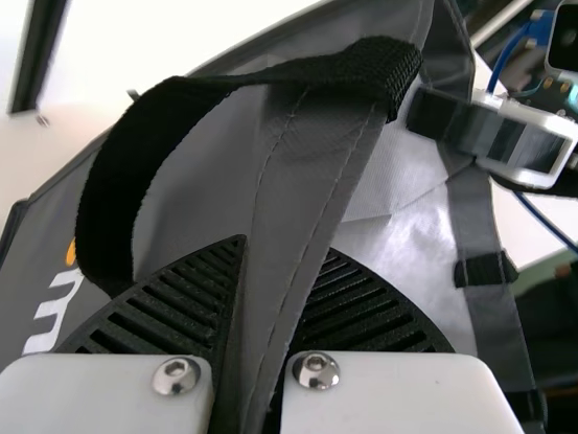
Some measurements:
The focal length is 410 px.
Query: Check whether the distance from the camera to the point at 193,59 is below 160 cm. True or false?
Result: true
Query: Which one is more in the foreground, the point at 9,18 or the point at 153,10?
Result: the point at 9,18
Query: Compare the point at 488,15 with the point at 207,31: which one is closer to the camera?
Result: the point at 207,31
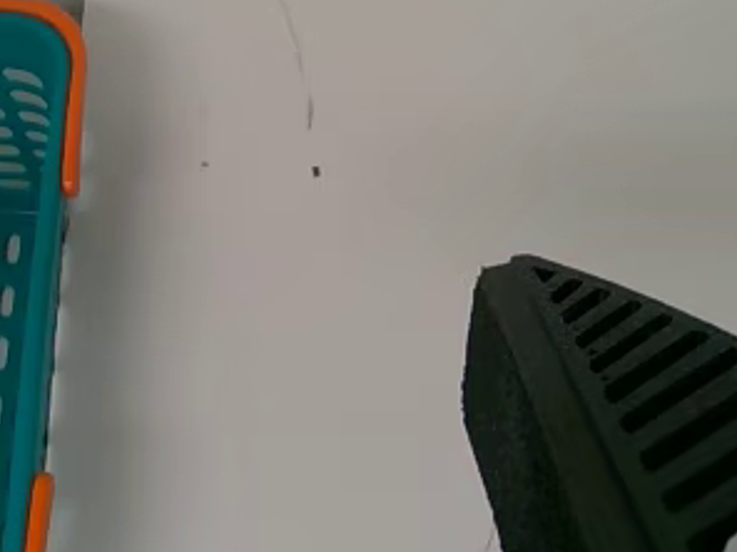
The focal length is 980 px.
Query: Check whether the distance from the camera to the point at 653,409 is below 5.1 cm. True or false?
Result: false
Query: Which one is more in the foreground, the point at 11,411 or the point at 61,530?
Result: the point at 61,530
